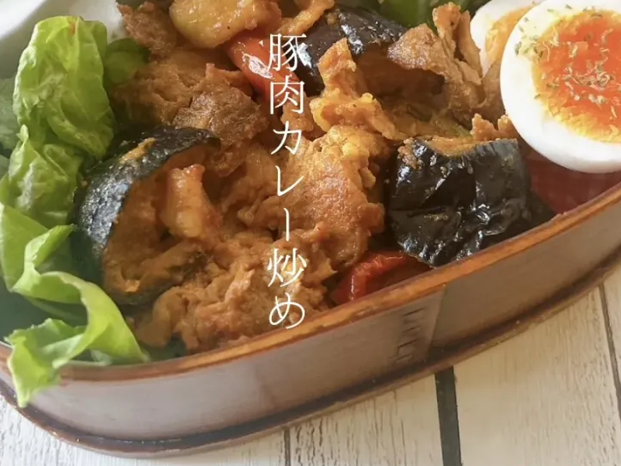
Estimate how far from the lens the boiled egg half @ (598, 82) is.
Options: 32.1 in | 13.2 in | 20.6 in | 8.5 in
13.2 in
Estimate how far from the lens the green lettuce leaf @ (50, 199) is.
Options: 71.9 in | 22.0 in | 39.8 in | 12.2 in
12.2 in
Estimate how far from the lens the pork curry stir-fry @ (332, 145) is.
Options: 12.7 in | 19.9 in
12.7 in
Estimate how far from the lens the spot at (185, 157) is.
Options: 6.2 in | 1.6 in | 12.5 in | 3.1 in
12.5 in
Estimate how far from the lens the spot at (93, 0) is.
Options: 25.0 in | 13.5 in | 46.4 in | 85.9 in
13.5 in
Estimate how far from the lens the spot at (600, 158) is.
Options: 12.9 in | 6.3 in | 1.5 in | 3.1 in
12.9 in
